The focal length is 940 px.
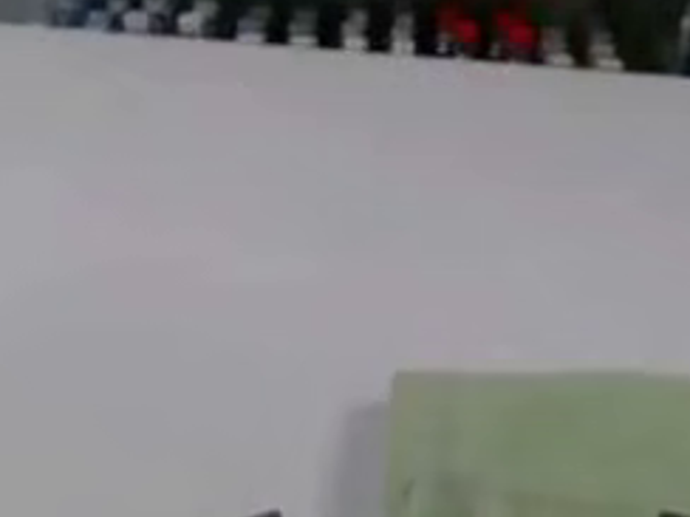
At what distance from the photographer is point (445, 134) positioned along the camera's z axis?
1.640 ft

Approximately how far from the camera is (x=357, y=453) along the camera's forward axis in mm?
297

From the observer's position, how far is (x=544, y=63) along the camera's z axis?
4.327ft

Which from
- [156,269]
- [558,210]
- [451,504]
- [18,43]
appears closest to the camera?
[451,504]

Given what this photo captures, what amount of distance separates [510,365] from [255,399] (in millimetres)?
92

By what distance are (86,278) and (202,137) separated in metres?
0.132

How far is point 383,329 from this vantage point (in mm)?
352

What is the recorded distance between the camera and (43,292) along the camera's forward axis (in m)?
0.364

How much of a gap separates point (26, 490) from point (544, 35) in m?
1.275

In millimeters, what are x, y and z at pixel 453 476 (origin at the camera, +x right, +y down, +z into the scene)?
(34, 67, 282)

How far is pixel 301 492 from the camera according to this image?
0.925 feet

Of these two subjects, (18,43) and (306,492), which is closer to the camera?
(306,492)

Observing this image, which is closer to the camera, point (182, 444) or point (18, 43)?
point (182, 444)

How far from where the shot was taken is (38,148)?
464 mm

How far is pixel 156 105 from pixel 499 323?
246 mm

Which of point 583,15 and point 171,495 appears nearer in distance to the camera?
point 171,495

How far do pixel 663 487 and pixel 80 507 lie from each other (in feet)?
0.578

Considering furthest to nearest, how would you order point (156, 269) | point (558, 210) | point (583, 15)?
point (583, 15)
point (558, 210)
point (156, 269)

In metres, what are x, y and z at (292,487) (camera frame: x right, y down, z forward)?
(-0.016, 0.070, 0.284)

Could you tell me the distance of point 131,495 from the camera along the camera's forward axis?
10.98 inches

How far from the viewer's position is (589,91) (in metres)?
0.560

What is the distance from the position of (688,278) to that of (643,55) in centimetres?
102.5

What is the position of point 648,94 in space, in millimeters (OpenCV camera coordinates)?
(186, -99, 560)
